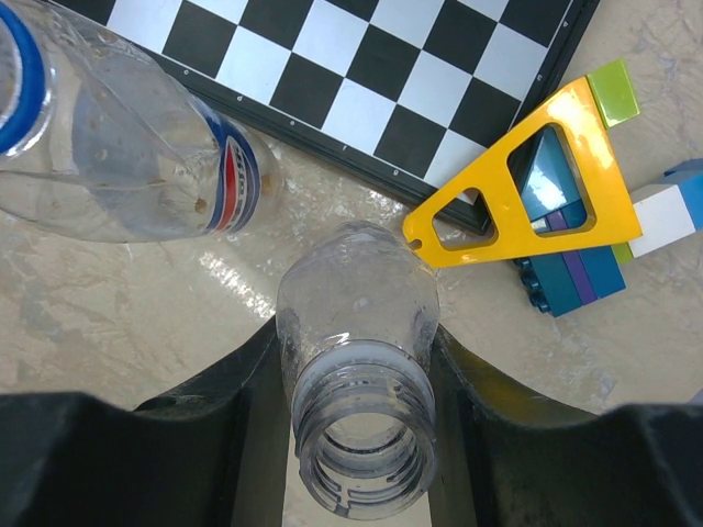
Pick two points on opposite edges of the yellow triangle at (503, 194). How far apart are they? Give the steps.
Actual size ~ 12.4 cm
Endpoints: (403, 230), (614, 156)
Size in pixels = sqrt((614 - 403)**2 + (230 - 156)**2) = 224 px
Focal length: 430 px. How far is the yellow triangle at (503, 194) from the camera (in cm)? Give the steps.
Distance = focal length * actual size / size in pixels = 430 * 12.4 / 224 = 23.8 cm
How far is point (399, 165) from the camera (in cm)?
27.2
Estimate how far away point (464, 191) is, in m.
0.275
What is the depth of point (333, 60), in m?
0.262
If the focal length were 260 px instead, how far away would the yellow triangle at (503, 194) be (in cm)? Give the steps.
Distance = focal length * actual size / size in pixels = 260 * 12.4 / 224 = 14.4 cm
